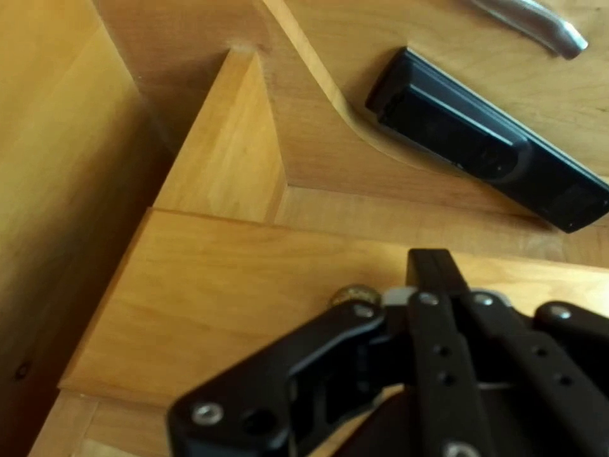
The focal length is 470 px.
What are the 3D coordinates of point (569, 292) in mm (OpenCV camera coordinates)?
(99, 24, 167)

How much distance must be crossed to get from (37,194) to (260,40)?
16.2 cm

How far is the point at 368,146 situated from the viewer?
1.135ft

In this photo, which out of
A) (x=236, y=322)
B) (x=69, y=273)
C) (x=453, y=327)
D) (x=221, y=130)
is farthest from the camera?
(x=69, y=273)

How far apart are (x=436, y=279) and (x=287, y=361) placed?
5.9 cm

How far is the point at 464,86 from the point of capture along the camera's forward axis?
11.65 inches

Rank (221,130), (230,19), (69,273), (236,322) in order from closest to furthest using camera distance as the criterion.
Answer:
1. (236,322)
2. (221,130)
3. (230,19)
4. (69,273)

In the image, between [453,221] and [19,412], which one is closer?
[19,412]

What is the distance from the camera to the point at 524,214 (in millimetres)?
372

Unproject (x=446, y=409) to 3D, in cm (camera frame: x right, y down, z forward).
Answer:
(2.4, 3.0, 7.6)

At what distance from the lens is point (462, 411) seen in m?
0.07

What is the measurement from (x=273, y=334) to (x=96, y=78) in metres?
0.24

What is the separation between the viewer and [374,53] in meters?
0.30

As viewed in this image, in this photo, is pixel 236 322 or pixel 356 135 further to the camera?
pixel 356 135

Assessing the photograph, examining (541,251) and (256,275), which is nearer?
(256,275)

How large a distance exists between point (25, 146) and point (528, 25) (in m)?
0.29

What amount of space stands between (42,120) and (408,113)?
8.66 inches

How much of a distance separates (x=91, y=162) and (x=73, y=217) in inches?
1.52

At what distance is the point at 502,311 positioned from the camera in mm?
118

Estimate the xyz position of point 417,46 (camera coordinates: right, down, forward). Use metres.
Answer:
(0.071, -0.114, 0.287)

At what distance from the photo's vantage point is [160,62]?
330mm

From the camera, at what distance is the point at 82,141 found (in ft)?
1.03

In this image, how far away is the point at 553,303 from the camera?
4.64 inches
